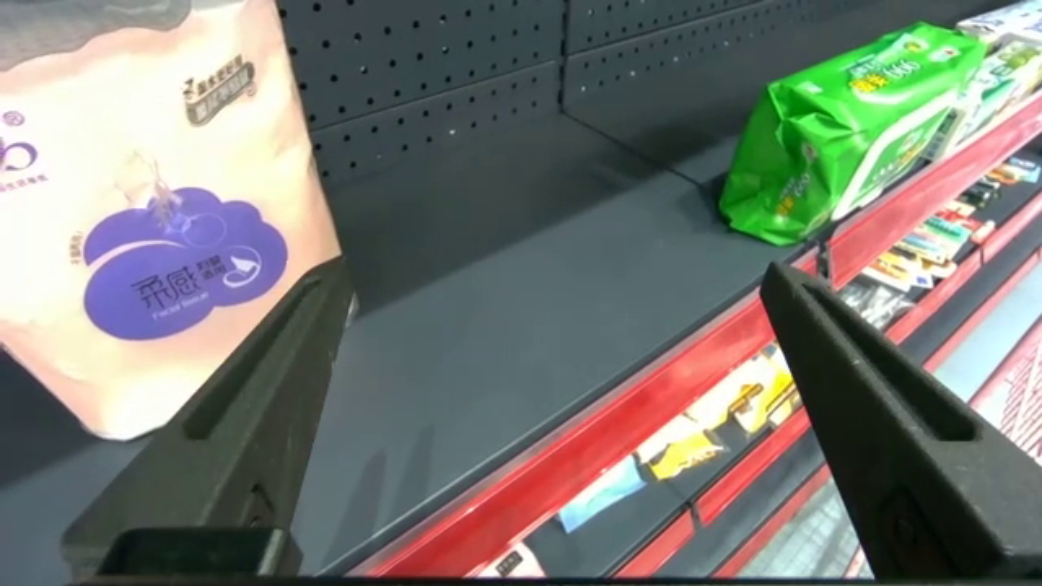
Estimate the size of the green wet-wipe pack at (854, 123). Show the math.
Physical span ≈ 21.7 cm
Opposite edges: (722, 197), (985, 51)
Span in pixels = √((985 − 722)² + (197 − 51)²) = 301 px
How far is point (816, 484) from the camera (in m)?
1.124
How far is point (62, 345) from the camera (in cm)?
23.8
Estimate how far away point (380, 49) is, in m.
0.443
